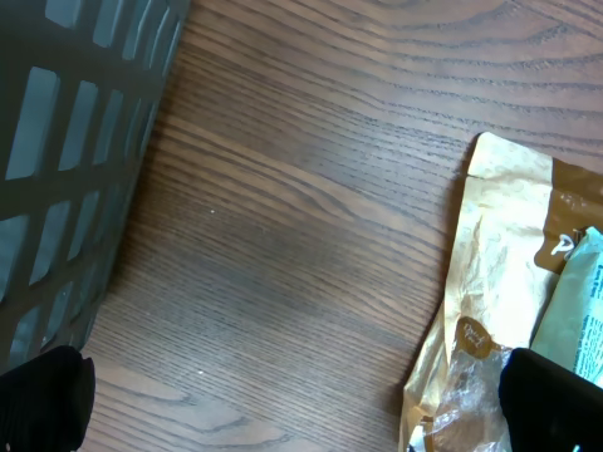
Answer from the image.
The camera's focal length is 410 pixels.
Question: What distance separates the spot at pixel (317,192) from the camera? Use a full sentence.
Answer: The distance from the camera to the spot at pixel (317,192) comes out to 239 mm.

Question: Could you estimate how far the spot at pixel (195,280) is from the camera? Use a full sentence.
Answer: Along the camera's viewing axis, the spot at pixel (195,280) is 248 mm out.

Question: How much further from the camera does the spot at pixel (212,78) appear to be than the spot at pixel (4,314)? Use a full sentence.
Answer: Taking the spot at pixel (4,314) as the reference, the spot at pixel (212,78) is farther away by 109 mm.

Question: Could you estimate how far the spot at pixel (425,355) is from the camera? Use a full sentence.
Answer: The spot at pixel (425,355) has a depth from the camera of 254 mm.

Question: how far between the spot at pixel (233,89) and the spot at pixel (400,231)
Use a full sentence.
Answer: The spot at pixel (233,89) and the spot at pixel (400,231) sit about 126 mm from each other.

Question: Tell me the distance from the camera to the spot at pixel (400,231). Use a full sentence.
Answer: In camera coordinates, the spot at pixel (400,231) has a depth of 243 mm.

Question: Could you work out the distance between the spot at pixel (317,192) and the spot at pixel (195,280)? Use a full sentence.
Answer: The distance from the spot at pixel (317,192) to the spot at pixel (195,280) is 92 mm.

